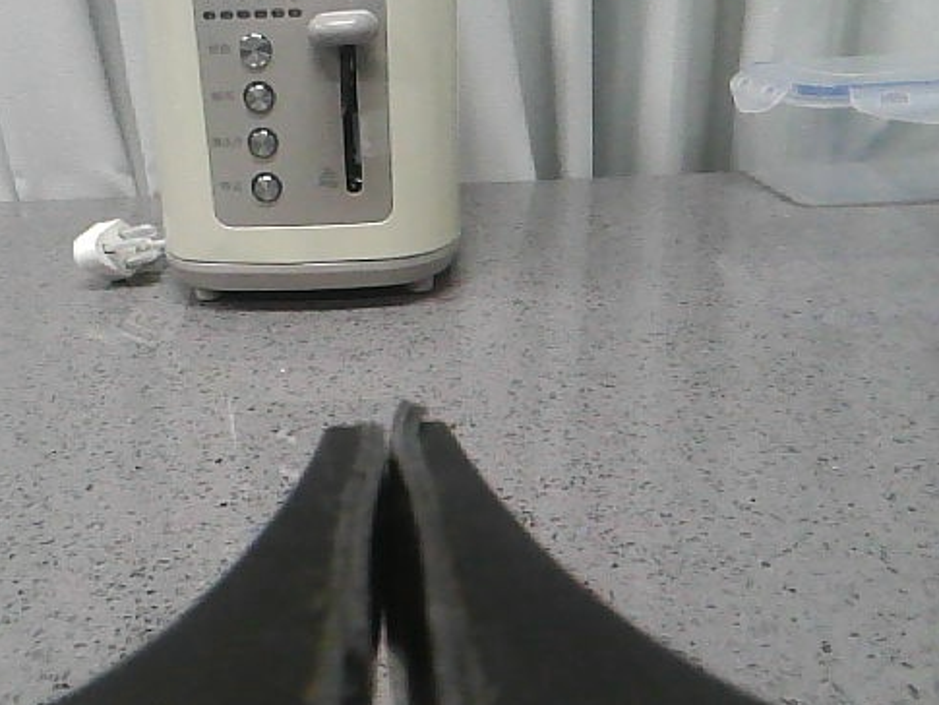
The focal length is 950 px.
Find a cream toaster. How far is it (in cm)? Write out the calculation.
Position in the image: (299, 28)
Edges: (151, 105), (455, 95)
Apparent size = √((455 - 151)² + (105 - 95)²) = 304 px
Actual size ≈ 14.0 cm
Distance from the camera = focal length · actual size / apparent size = 950 · 14.0 / 304 = 43.8 cm
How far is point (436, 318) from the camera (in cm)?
44.2
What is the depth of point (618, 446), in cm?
32.4
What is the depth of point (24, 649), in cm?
24.3
